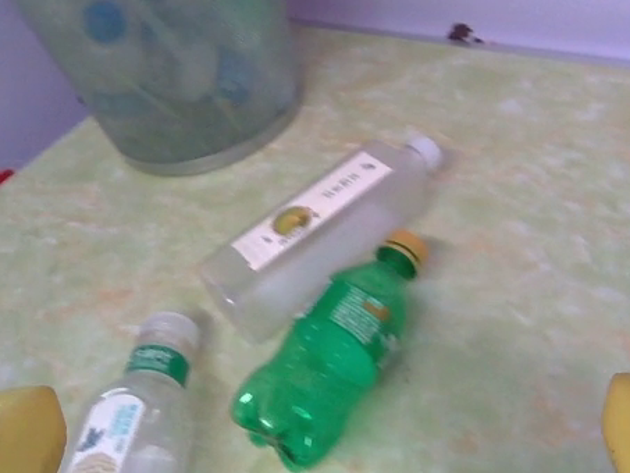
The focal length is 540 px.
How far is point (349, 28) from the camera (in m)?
0.69
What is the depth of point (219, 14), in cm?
43.9
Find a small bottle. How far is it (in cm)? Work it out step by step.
Position in the image: (294, 406)
Edge pixels: (306, 315), (377, 375)
Size in pixels = √((377 − 306)² + (375 − 315)²) = 93 px
Actual size ≈ 5.3 cm
Depth = focal length × actual size ÷ size in pixels = 540 × 5.3 ÷ 93 = 30.8 cm
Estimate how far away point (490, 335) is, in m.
0.35
